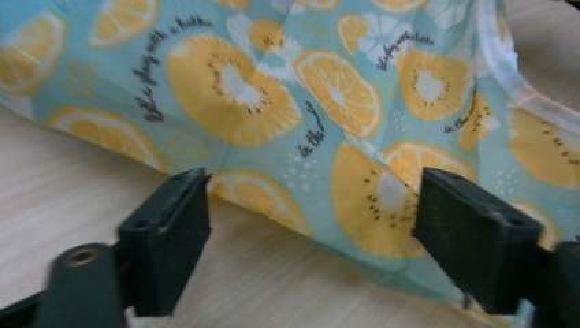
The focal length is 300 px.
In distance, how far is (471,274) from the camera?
0.08m

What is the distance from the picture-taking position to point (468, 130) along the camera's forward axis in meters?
0.19

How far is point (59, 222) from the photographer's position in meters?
0.12

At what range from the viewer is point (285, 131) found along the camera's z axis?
11.9cm

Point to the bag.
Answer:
(274,103)

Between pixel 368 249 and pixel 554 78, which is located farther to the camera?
pixel 554 78

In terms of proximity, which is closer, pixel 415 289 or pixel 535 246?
pixel 535 246

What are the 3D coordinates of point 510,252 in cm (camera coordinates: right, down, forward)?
(5.1, 2.0, 6.7)

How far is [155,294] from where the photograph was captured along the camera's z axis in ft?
0.21

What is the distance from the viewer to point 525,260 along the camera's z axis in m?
0.07

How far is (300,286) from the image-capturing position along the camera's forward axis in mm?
124

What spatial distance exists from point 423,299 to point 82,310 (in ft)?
0.42

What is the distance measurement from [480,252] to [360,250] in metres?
0.04

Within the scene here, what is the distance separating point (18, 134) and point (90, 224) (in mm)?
58

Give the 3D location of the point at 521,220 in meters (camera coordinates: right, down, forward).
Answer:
(0.054, 0.013, 0.067)

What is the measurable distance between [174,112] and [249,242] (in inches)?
2.48

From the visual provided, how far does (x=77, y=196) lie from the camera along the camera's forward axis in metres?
0.13
